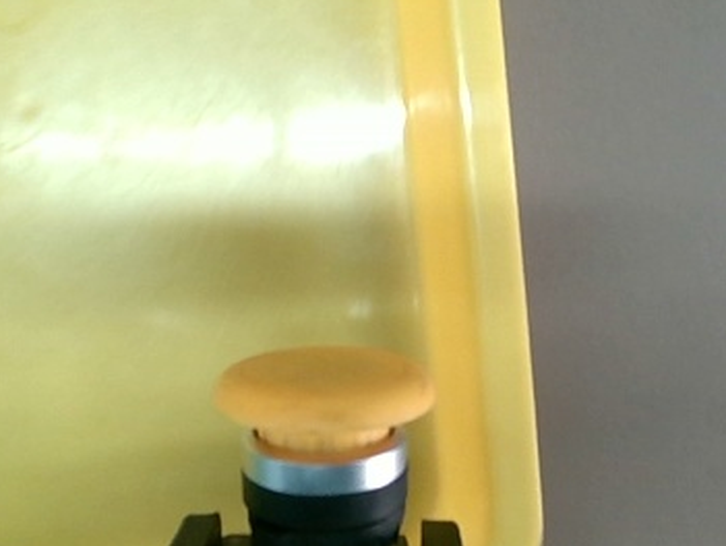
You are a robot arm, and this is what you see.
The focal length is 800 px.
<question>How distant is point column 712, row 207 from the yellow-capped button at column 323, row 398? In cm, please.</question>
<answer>17.5 cm.</answer>
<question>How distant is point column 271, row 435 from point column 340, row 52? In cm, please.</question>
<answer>13.6 cm.</answer>
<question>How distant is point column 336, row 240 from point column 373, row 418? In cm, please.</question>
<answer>11.1 cm.</answer>
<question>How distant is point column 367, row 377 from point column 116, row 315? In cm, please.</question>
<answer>11.5 cm.</answer>
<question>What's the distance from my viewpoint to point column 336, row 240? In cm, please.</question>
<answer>24.4 cm.</answer>
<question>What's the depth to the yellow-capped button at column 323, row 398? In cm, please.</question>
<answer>14.0 cm.</answer>
